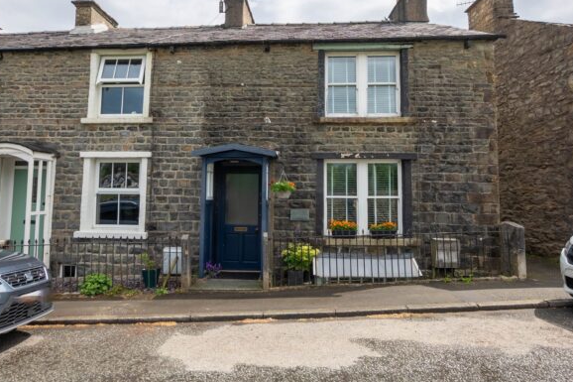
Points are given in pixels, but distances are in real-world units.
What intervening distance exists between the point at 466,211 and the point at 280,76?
209 inches

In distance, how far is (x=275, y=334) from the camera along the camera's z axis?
5.34 m

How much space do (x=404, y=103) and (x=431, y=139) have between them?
1040mm

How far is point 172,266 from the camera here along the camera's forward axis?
333 inches

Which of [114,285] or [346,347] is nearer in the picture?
[346,347]

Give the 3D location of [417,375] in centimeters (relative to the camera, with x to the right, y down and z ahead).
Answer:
(132, 185, 399)

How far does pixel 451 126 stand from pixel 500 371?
606cm

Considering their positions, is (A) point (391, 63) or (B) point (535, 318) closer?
(B) point (535, 318)

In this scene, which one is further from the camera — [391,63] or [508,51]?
[508,51]

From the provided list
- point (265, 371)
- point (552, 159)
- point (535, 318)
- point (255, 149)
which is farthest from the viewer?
point (552, 159)

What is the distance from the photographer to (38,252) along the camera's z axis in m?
9.06

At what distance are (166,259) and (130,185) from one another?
7.23ft

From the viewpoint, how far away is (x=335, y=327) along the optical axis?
5546mm

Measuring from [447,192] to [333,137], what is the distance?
2.87m

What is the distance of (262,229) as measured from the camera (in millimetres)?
8305

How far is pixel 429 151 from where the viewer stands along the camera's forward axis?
28.9ft

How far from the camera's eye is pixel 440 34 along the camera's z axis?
8.88 m

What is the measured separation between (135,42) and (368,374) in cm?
910

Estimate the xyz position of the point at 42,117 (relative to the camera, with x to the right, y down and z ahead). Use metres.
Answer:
(-6.01, -1.82, 9.33)

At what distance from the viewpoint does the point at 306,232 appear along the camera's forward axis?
8798mm

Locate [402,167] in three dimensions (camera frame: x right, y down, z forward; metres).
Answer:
(2.71, -0.57, 8.92)

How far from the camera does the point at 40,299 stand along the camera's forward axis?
504 centimetres

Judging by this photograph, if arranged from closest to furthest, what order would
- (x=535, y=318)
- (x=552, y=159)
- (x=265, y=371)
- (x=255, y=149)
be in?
(x=265, y=371) → (x=535, y=318) → (x=255, y=149) → (x=552, y=159)
